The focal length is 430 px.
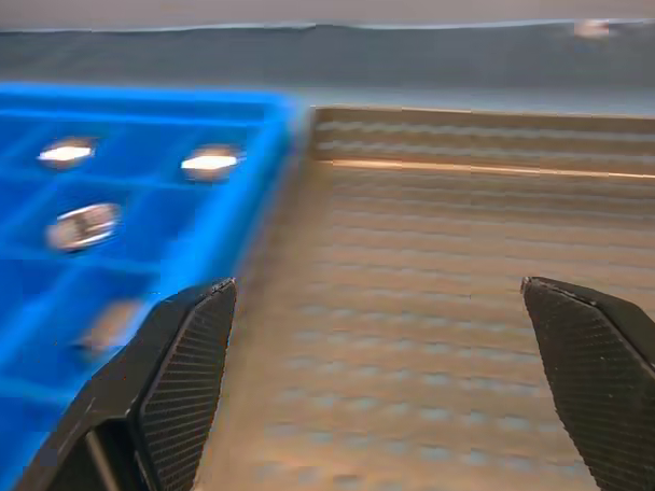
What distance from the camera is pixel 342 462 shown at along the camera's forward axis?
16.5cm

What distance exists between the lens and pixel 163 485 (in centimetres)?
6.3

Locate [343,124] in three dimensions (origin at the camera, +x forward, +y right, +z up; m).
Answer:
(0.312, 0.012, 0.088)

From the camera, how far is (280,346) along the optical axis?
201 millimetres

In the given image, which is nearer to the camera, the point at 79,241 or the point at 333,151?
the point at 79,241

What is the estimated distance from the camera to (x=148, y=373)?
0.062 meters

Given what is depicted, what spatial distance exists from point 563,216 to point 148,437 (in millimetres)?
267

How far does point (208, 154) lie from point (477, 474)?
22.0cm

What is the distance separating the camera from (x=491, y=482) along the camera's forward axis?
6.21 inches

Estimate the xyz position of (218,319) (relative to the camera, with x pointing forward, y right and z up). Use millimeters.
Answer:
(89, -23, -16)

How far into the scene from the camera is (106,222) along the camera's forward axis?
0.235 metres

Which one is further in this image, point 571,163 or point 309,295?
point 571,163

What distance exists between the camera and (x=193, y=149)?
0.269m

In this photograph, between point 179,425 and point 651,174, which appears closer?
point 179,425

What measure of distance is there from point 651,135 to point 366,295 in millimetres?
231

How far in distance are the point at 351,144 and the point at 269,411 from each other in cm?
20.0

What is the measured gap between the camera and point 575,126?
292 mm
